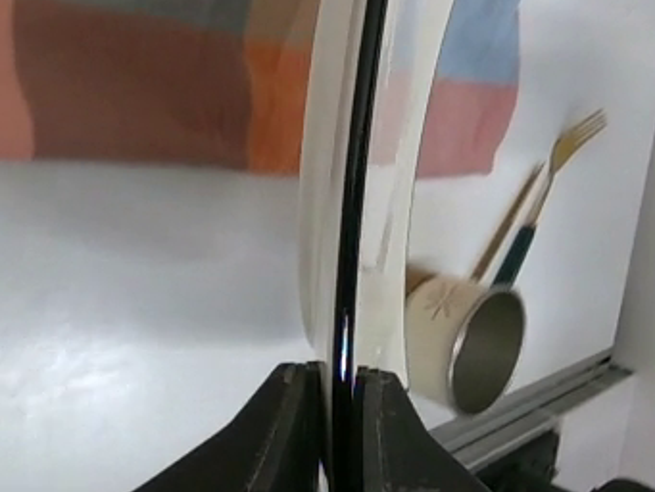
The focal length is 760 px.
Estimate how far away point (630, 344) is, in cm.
85.5
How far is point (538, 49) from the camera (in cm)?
53.2
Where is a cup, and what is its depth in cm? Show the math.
Location: (465, 325)
Edges: (444, 403), (470, 281)
Apparent span = √((470 - 444)² + (403 - 281)²) = 125 px
Actual span ≈ 6.7 cm
Distance = focal length × actual span / apparent span = 760 × 6.7 / 125 = 40.7 cm
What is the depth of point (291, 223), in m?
0.389
